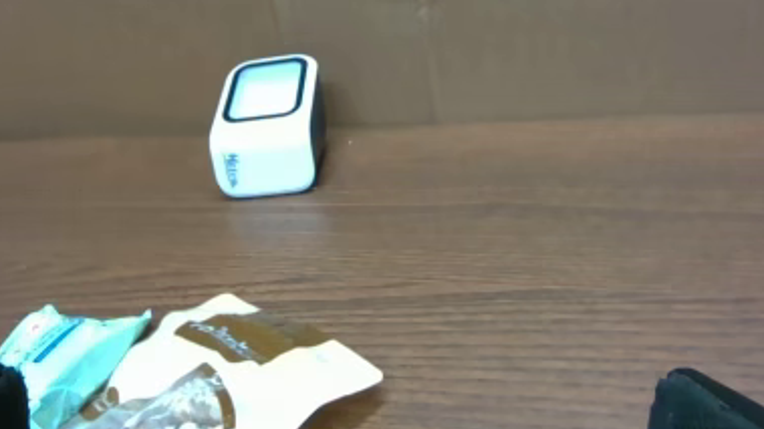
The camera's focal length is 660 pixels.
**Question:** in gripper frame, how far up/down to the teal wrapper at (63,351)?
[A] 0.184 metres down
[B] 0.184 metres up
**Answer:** A

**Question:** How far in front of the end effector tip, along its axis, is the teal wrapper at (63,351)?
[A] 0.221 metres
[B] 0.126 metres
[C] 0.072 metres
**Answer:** A

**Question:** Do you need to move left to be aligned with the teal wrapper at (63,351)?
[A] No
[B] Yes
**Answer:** B

